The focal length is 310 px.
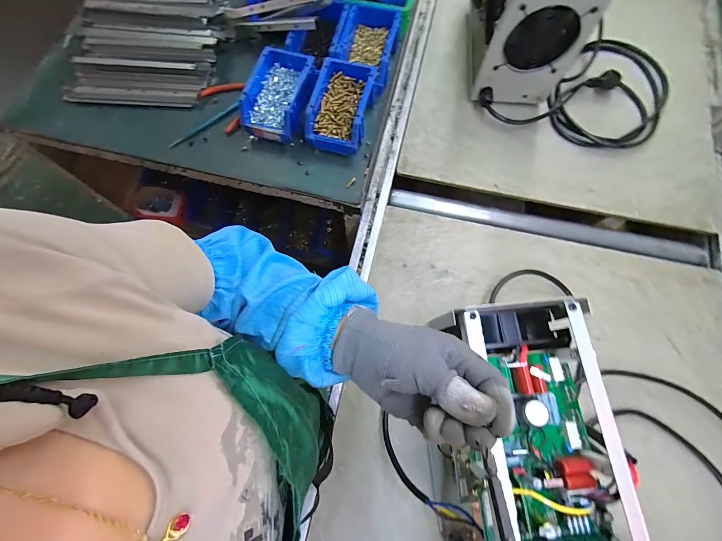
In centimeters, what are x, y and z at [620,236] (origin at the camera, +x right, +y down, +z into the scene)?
(49.7, -6.6, 59.6)

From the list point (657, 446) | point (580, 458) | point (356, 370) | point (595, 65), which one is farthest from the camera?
point (595, 65)

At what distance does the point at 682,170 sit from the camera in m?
0.602

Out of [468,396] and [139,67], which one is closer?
[468,396]

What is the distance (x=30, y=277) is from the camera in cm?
15.9

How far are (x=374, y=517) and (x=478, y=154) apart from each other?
66.1cm

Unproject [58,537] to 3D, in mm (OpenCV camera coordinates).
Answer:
(-130, 115, 135)

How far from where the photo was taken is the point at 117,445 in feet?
0.528

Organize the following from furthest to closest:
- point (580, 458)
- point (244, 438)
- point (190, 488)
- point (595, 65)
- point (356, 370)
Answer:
point (595, 65) > point (580, 458) > point (356, 370) > point (244, 438) > point (190, 488)

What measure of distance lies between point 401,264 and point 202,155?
44.9 cm

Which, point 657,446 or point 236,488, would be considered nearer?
point 236,488

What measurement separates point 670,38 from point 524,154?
0.473 metres

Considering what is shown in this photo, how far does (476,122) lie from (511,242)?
268mm

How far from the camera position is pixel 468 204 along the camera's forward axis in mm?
615

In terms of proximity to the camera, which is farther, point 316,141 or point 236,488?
point 316,141

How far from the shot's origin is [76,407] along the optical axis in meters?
0.135

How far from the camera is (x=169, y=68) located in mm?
650

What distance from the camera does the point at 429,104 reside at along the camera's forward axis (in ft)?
2.168

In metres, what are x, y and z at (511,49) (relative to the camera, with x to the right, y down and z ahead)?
(0.260, -0.381, 0.535)

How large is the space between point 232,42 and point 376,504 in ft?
3.061

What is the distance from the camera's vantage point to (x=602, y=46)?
0.659 metres

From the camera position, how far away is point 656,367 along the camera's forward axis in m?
0.495

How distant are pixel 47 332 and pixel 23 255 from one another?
4.1 centimetres
